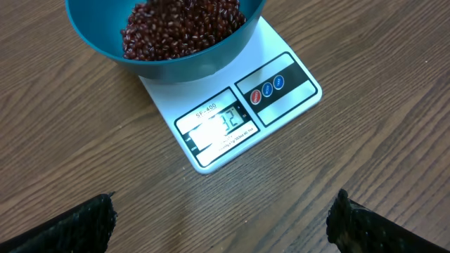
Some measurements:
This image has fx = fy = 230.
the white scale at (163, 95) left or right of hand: left
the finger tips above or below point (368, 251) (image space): above
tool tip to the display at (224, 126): 5.3 inches
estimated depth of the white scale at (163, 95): 9.4 inches
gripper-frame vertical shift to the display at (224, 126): 1.1 inches down
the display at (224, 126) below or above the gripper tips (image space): above
